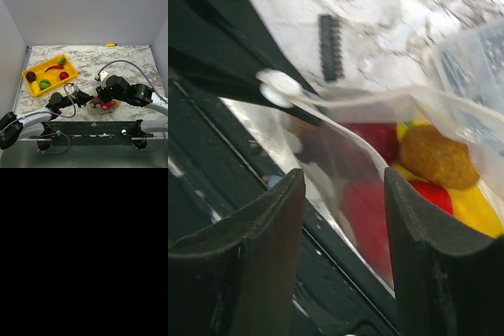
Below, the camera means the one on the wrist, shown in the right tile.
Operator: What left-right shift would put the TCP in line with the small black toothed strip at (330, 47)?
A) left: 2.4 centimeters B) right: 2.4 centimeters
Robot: A) left: 2.4 centimeters
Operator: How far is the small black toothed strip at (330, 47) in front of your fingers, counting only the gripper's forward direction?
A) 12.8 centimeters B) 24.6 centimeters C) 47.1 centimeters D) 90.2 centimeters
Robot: B) 24.6 centimeters
